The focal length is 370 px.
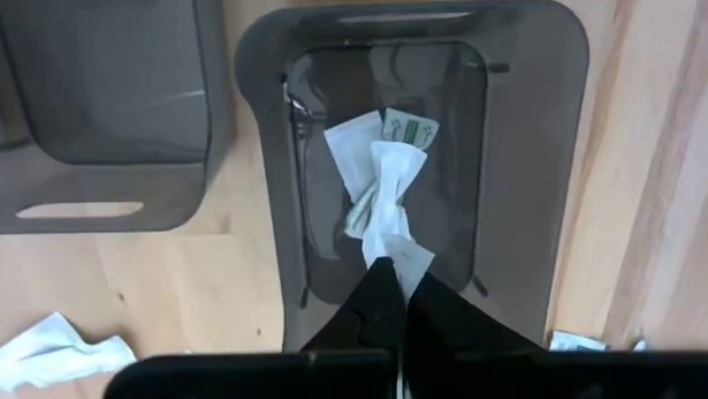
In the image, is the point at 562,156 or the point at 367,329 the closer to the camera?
the point at 367,329

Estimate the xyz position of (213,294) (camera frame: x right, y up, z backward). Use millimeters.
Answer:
(-102, -69, -268)

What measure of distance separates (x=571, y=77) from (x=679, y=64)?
6.9cm

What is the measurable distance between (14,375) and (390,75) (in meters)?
0.35

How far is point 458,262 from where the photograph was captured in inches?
10.41

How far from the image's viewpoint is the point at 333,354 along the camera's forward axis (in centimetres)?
3.5

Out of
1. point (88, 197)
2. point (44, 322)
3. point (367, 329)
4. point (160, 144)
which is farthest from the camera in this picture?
point (44, 322)

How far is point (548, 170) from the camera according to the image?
9.59 inches

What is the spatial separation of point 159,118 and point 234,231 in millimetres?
84

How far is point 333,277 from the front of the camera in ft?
0.87

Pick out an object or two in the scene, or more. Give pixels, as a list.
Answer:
- packet [390, 213]

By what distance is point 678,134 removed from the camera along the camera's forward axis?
0.24 metres

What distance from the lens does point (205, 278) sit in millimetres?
263

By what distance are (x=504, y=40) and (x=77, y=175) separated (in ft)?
0.87

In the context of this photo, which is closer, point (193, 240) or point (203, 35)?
point (203, 35)

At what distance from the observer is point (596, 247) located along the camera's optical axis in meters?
0.27

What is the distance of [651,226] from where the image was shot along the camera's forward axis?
10.25 inches

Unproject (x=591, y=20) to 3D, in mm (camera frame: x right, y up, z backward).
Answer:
(137, 103, -213)
